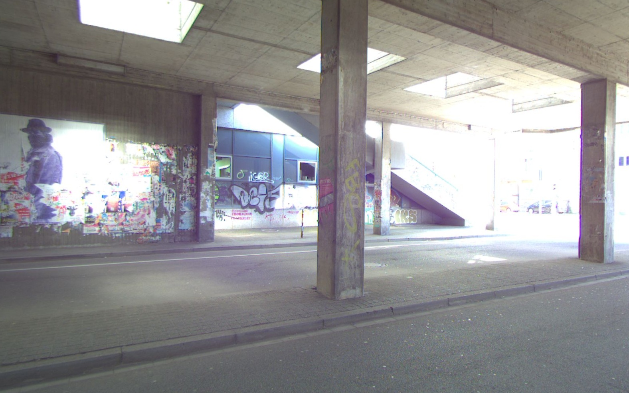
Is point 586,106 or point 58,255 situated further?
point 58,255

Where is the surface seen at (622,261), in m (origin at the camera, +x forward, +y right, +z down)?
(8.33, 6.81, 1.38)

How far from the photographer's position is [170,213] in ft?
40.0

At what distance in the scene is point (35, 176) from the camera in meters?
10.7

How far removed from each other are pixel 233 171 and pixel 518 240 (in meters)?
11.3

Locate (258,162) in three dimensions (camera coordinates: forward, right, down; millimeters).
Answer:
(17221, -2390, -1424)

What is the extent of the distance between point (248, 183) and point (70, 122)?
725cm

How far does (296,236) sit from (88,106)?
23.5 feet

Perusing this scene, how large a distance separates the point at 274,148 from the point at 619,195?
42.7m

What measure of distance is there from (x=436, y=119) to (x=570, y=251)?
8921mm

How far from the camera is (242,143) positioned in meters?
16.8

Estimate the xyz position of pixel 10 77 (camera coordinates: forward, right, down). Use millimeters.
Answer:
(10388, -7678, -2900)

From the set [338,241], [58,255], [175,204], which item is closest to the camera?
[338,241]

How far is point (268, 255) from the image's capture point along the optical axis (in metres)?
9.77

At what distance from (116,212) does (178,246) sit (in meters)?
2.11

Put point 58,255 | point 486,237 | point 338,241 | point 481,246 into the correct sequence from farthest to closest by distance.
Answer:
1. point 486,237
2. point 481,246
3. point 58,255
4. point 338,241

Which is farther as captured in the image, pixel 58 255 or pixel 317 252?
pixel 58 255

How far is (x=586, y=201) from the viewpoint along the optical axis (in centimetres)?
884

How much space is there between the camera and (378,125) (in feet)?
52.0

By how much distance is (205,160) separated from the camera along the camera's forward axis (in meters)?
12.4

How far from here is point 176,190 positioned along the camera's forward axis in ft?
40.3

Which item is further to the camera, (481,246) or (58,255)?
(481,246)

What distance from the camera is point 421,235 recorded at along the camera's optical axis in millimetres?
15526
